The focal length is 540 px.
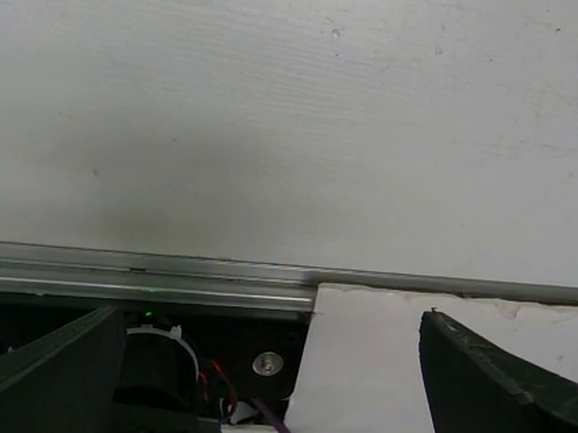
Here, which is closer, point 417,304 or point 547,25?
point 547,25

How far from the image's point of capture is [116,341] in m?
0.14

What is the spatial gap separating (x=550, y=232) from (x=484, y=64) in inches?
4.79

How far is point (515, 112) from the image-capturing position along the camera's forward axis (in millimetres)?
300

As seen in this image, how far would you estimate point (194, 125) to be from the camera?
0.28 meters

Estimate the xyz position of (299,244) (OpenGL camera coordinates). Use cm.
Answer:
(0.6, -1.7, -32.0)

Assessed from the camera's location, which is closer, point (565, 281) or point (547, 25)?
point (547, 25)

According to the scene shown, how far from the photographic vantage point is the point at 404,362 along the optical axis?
0.37 metres

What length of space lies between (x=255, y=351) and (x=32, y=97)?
196mm

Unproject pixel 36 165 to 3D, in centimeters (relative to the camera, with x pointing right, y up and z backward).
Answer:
(-13.1, 2.6, -27.9)

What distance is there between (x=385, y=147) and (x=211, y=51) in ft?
0.34

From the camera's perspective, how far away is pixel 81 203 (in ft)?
0.96

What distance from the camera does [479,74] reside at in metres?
0.29

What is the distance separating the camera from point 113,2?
0.25m

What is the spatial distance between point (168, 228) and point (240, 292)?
6.1 centimetres

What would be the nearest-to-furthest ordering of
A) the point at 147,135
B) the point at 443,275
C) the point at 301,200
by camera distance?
the point at 147,135 < the point at 301,200 < the point at 443,275

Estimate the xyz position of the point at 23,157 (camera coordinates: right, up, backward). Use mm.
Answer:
(-136, 30, -276)

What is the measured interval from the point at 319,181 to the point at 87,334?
19.7 centimetres

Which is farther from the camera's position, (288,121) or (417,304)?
(417,304)

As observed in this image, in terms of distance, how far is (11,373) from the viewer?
9.3 cm

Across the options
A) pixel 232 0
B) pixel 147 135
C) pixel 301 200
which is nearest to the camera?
pixel 232 0

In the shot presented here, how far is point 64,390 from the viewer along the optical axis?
109 mm
